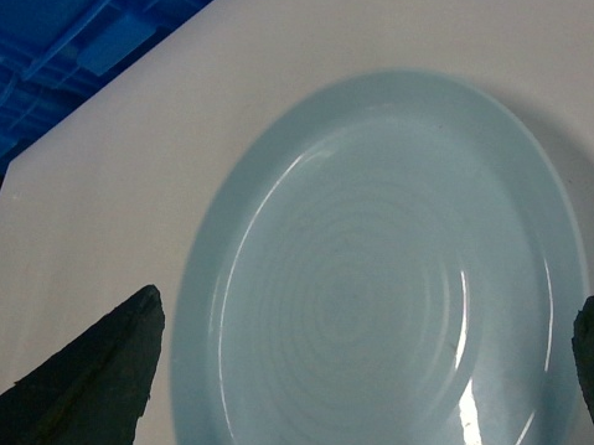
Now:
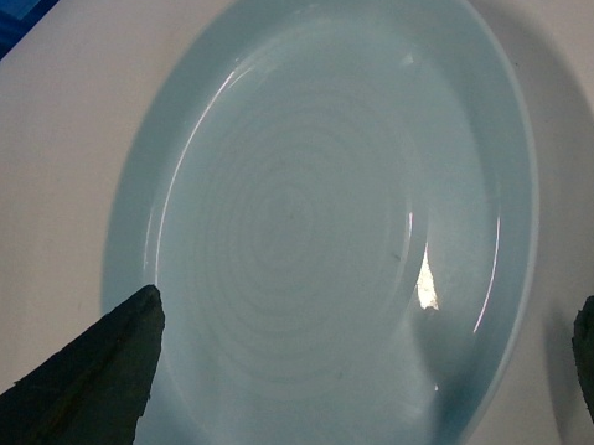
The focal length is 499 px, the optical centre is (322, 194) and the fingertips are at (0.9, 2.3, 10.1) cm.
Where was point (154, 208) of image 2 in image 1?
[221, 274]
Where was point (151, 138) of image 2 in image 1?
[224, 208]
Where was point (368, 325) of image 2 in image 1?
[425, 408]
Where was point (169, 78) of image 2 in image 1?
[245, 156]
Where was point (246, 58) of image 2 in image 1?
[315, 143]
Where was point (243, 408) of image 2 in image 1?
out of view
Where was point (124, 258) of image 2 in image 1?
[192, 319]
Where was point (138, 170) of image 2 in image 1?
[210, 237]
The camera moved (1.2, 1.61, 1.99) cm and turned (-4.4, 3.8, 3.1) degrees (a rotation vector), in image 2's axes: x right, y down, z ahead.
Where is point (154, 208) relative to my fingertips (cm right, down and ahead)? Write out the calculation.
Same point in image 1: (221, 274)
Lens distortion: small
With the camera's turn undone = (221, 274) rotated by (4.4, -3.8, -3.1) degrees = (191, 242)
Shift in x = 191 - 154 = 37 px
Pixels from centre = 191 - 322 = -131 px
Depth = (focal length · move right - pixels from centre · move ahead) / shift = (499 · 1.2 - (-131) · 1.99) / 37 = (598.8 - (-260.69)) / 37 = 859.49 / 37 = 23.2 cm
Right of the camera = (x - centre x) · depth / focal length = (154 - 322) · 23.2 / 499 = -7.8 cm
Down from the camera = (y - centre y) · depth / focal length = (208 - 194) · 23.2 / 499 = 0.7 cm
Offset = (right, down, depth) - fingertips = (-7.8, 0.7, 23.2) - (0.9, 2.3, 10.1) = (-8.7, -1.6, 13.1) cm
If I closed now, would that point be between the fingertips? no
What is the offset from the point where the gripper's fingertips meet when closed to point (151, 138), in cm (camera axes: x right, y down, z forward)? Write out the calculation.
Same point in image 1: (224, 208)
Lens distortion: small
With the camera's turn undone = (224, 208) rotated by (4.4, -3.8, -3.1) degrees = (189, 176)
Shift in x = 189 - 151 = 38 px
Pixels from centre = 189 - 322 = -133 px
Depth = (focal length · move right - pixels from centre · move ahead) / shift = (499 · 1.2 - (-133) · 1.99) / 38 = (598.8 - (-264.67)) / 38 = 863.47 / 38 = 22.7 cm
Right of the camera = (x - centre x) · depth / focal length = (151 - 322) · 22.7 / 499 = -7.8 cm
Down from the camera = (y - centre y) · depth / focal length = (138 - 194) · 22.7 / 499 = -2.5 cm
Offset = (right, down, depth) - fingertips = (-7.8, -2.5, 22.7) - (0.9, 2.3, 10.1) = (-8.7, -4.8, 12.6) cm
If I closed now, would that point be between the fingertips? no
